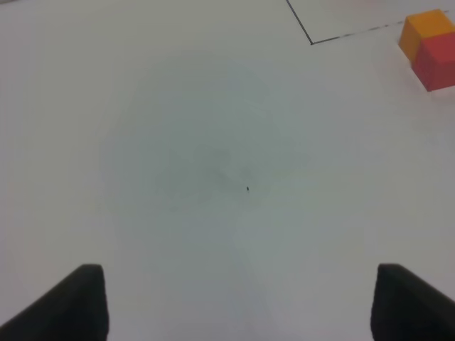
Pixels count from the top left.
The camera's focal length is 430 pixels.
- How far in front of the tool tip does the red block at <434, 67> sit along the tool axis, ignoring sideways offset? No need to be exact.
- That'd be 36 cm.
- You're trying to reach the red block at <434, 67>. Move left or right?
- Hmm, right.
